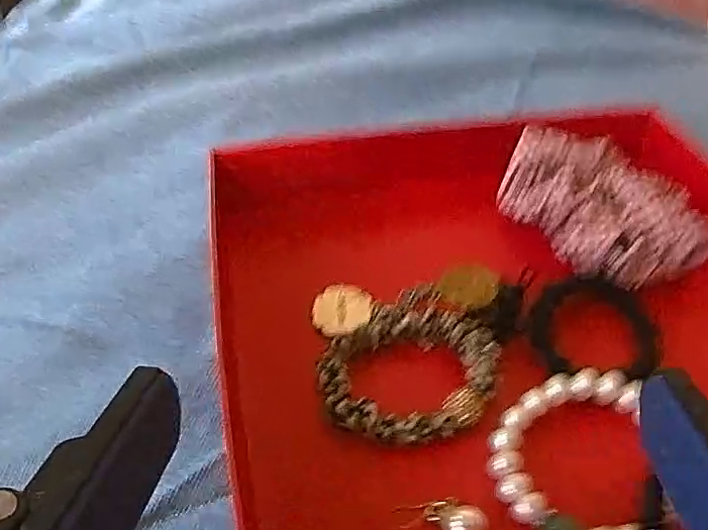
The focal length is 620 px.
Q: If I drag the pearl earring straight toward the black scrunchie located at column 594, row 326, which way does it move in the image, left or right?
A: Right.
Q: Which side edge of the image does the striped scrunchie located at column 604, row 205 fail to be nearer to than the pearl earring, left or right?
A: Left.
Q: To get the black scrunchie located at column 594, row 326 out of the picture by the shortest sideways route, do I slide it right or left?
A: Right.
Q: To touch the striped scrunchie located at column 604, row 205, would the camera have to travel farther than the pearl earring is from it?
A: Yes.
